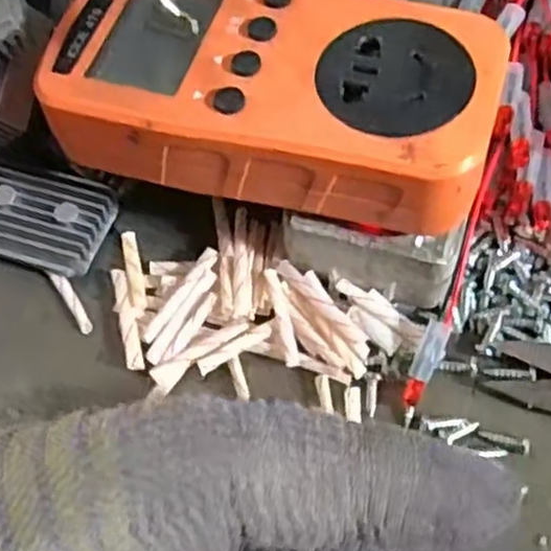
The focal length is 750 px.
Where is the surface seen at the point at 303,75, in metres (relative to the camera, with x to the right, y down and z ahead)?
(0.008, -0.055, 0.203)

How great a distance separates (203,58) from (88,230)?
7.4cm

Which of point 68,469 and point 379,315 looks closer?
point 68,469

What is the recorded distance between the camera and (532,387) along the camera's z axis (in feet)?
0.733

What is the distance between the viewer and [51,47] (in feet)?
0.708

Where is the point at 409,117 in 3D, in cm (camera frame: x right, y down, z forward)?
(3.5, -4.1, 19.3)

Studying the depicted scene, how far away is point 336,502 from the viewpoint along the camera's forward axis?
0.363ft

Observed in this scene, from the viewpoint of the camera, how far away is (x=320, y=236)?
223 mm

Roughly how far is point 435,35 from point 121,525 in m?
0.158

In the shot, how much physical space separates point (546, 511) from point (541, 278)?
0.227 ft

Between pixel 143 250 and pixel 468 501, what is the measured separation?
167 millimetres

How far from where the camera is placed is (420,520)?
0.112 m

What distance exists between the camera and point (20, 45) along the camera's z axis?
23.5 cm

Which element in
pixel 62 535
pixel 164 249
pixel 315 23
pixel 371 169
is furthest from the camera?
pixel 164 249

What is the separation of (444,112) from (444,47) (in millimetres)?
24

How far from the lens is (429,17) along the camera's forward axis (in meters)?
0.211

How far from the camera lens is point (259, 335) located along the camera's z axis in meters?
0.237

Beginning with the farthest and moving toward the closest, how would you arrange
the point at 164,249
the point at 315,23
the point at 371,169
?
the point at 164,249, the point at 315,23, the point at 371,169

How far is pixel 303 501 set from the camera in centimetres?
11.0

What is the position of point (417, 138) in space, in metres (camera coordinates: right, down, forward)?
(0.036, -0.035, 0.189)

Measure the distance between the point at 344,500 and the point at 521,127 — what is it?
15.0 centimetres

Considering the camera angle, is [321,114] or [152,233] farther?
[152,233]

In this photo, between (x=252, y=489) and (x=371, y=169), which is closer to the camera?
(x=252, y=489)
